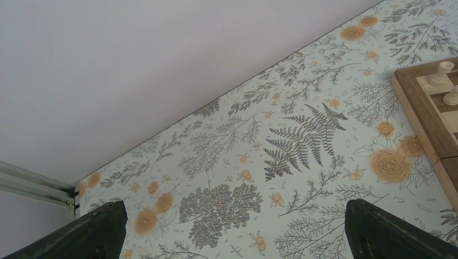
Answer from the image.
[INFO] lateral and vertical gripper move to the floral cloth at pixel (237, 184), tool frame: 0.007 m to the right and 0.155 m down
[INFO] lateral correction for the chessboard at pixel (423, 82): right
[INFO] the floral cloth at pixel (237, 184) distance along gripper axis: 0.213 m
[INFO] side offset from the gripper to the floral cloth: 0.007 m to the right
